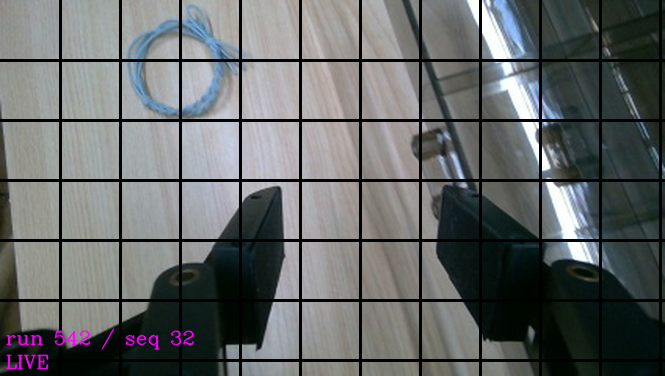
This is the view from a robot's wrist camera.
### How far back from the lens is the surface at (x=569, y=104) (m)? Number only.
0.179

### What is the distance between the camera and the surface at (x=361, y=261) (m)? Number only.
0.170

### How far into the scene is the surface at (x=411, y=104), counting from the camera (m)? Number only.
0.183

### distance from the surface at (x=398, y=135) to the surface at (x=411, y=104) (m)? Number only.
0.019

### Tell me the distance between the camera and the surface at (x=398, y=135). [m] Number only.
0.180

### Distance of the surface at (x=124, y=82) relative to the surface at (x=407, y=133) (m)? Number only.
0.162

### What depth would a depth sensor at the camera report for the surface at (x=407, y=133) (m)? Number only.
0.180

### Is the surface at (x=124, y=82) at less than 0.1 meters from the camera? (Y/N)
N.

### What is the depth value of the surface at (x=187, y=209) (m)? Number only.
0.179

